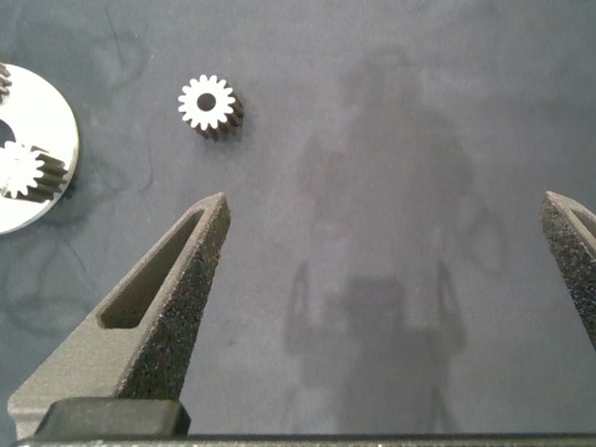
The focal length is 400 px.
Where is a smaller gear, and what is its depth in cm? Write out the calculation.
Pixel: (210, 107)
Opposite edges: (194, 127), (229, 86)
Size in pixels = √((229 - 194)² + (127 - 86)²) = 54 px
Physical size ≈ 4.0 cm
Distance from the camera = focal length · physical size / size in pixels = 400 · 4.0 / 54 = 29.6 cm
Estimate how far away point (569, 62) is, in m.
0.323
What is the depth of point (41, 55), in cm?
33.2
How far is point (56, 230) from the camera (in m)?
0.314
